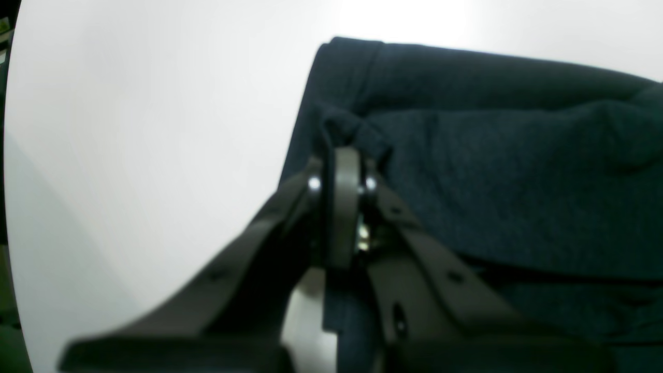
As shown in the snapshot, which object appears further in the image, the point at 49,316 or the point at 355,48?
the point at 49,316

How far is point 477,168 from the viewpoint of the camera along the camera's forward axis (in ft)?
0.401

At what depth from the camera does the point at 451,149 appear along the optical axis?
127 mm

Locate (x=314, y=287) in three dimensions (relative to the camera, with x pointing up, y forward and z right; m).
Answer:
(-0.052, 0.148, -0.012)

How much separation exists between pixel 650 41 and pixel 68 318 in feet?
1.174

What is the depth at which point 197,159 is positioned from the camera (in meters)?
0.165

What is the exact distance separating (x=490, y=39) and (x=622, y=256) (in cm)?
10.8

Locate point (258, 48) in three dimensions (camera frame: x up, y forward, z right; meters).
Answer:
(0.078, 0.156, -0.043)

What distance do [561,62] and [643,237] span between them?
8.0 cm

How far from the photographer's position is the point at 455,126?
0.128 m

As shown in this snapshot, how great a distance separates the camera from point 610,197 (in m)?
0.114

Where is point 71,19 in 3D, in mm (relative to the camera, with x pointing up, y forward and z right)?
(113, 182, -176)

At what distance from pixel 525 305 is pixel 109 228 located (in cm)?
23.6

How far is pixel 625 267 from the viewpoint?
4.36 inches

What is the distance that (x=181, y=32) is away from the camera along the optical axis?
0.544 feet

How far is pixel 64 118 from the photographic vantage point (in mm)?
182

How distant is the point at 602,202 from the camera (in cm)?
11.5

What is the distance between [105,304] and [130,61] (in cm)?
15.6

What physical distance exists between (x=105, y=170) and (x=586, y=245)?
259mm
